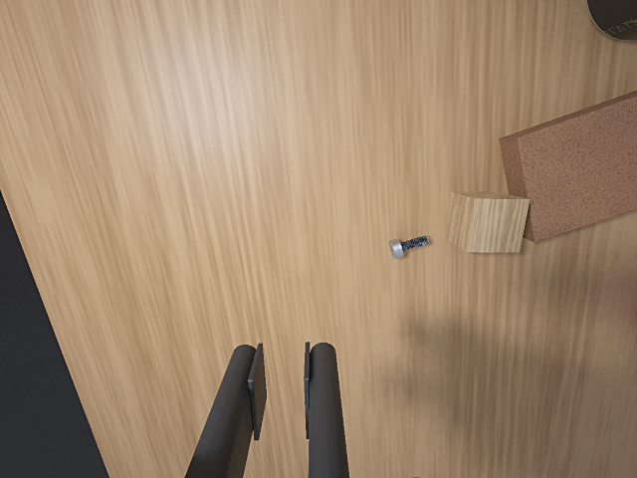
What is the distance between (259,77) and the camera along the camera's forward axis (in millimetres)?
222

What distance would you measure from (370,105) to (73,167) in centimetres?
22.7

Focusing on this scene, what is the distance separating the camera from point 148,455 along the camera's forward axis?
0.314 m

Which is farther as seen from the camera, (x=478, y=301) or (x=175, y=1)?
(x=478, y=301)

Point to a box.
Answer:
(575, 167)

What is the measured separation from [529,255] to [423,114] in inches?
5.79

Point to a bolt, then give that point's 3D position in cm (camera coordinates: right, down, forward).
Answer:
(406, 245), at (6.9, 0.5, 24.7)

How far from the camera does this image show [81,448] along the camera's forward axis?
1.090 metres

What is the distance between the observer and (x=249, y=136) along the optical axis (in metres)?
0.233

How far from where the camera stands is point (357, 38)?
21.7 centimetres

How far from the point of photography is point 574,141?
214mm

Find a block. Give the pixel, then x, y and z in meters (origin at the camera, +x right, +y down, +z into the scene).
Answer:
(486, 221), at (0.114, -0.012, 0.215)

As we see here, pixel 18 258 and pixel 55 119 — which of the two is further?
pixel 18 258

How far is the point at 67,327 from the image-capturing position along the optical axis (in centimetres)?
27.4

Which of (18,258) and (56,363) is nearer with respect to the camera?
(18,258)

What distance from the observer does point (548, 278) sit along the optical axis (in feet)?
0.879

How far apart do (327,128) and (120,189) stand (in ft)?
0.541

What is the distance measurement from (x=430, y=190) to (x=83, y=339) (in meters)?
0.322

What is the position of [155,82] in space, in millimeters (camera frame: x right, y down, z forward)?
(-115, -111, 222)

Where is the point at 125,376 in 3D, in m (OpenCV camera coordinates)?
(-0.176, 0.126, 0.289)
